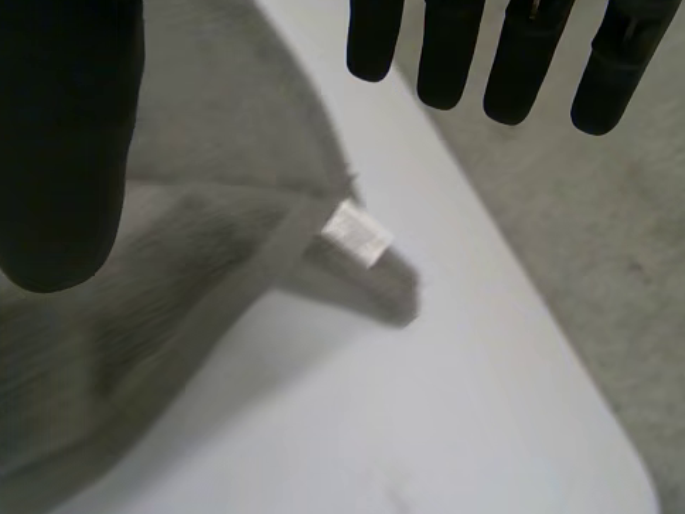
> which is deeper the spot at pixel (79, 443) or the spot at pixel (623, 475)
Answer in a sentence.
The spot at pixel (623, 475) is further away.
> which is deeper the spot at pixel (500, 449) or the spot at pixel (629, 169)
Answer in a sentence.
The spot at pixel (629, 169) is further away.
> which is deeper the spot at pixel (490, 458) or the spot at pixel (170, 278)
Answer in a sentence.
The spot at pixel (490, 458) is further away.
> What distance is the spot at pixel (96, 426) from the camera at? Answer in a sentence.
The depth is 0.23 metres.
> Please estimate how far the spot at pixel (170, 278) lies from the spot at pixel (79, 443). Tell me briefly.
Roughly 0.09 metres in a straight line.
> How much distance lies between the spot at pixel (490, 458) and the spot at pixel (500, 449), point to point? Tell me briefly.
Estimated: 0.02 metres.
